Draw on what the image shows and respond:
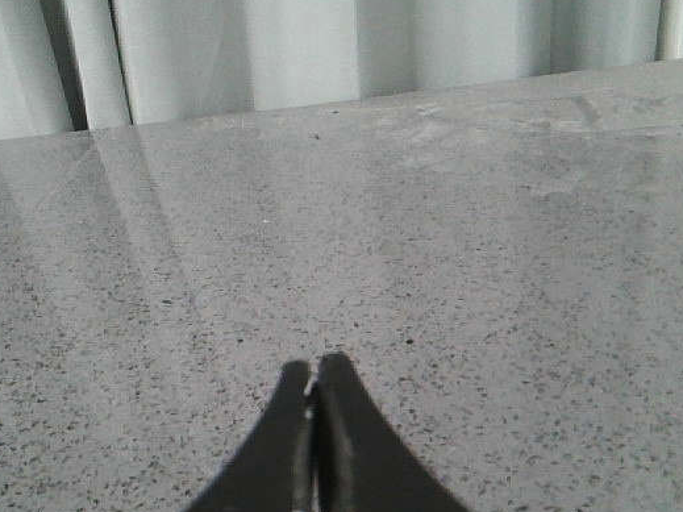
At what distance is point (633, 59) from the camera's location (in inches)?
25.91

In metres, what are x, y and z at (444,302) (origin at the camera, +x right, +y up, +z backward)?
(0.047, -0.021, -0.301)

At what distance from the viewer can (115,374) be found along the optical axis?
274 mm

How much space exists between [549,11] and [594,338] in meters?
0.476

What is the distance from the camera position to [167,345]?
0.290m

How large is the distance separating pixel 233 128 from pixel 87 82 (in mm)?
156

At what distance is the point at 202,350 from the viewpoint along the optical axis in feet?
0.930

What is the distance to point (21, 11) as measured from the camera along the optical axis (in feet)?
1.916

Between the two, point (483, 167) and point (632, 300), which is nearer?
point (632, 300)

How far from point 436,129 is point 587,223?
20.3cm

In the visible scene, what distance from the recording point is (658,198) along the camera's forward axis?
37.8cm

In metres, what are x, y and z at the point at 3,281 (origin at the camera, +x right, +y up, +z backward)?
(-0.191, -0.014, -0.363)

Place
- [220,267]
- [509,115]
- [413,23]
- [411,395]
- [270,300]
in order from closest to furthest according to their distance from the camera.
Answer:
[411,395] < [270,300] < [220,267] < [509,115] < [413,23]

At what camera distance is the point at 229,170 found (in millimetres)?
495

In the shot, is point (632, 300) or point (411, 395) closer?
point (411, 395)

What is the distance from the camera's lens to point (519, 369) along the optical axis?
0.834 ft

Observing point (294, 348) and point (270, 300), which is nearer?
point (294, 348)

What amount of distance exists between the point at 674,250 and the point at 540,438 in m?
0.154

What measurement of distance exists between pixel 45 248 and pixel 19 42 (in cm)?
30.1

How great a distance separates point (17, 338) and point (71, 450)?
95mm

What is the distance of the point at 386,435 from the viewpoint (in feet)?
0.283

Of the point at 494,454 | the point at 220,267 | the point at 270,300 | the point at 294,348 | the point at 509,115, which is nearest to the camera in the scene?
the point at 494,454

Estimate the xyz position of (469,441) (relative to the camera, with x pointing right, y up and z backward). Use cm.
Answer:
(4.3, -6.2, -22.3)
